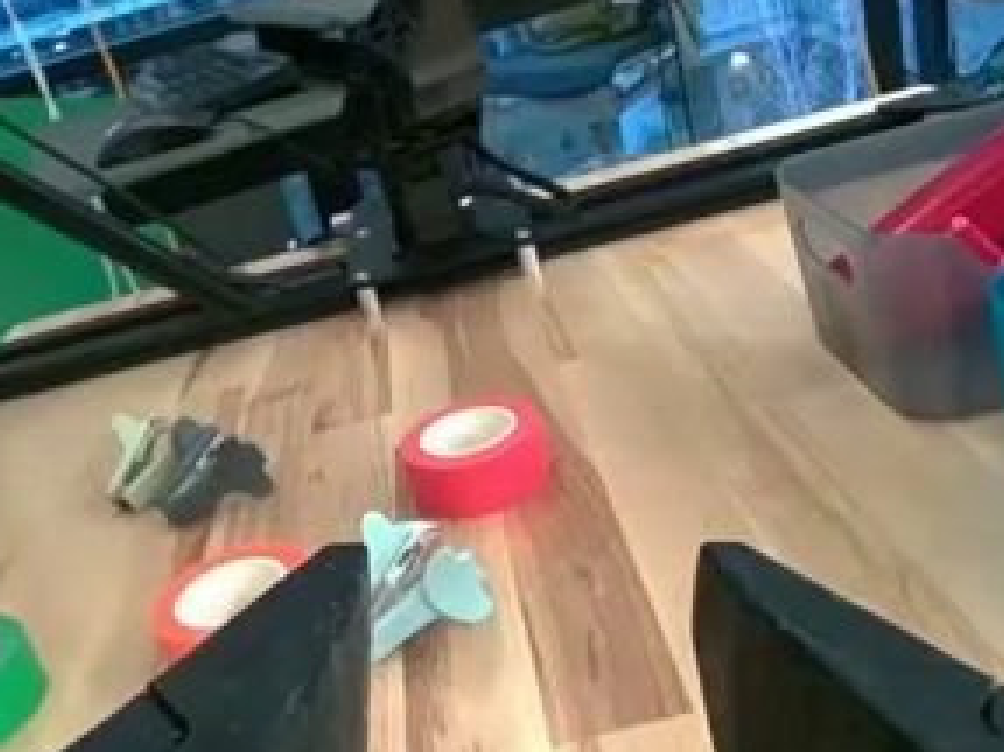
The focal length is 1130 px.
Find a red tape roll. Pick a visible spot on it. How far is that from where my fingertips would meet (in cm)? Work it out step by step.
Where the fingertips would meet: pixel (550, 584), depth: about 10.9 cm
Red tape roll: pixel (477, 445), depth: about 49.1 cm
Ahead = object depth - fingertip depth = 49.1 - 10.9 = 38.2 cm
Right of the fingertips: about 0.5 cm
Down from the fingertips: about 0.4 cm
Distance = sqrt(ahead^2 + right^2 + down^2) = sqrt(38.2^2 + 0.5^2 + 0.4^2) = 38.2 cm
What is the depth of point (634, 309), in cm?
63.6
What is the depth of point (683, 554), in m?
0.412
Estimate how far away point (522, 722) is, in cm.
35.3
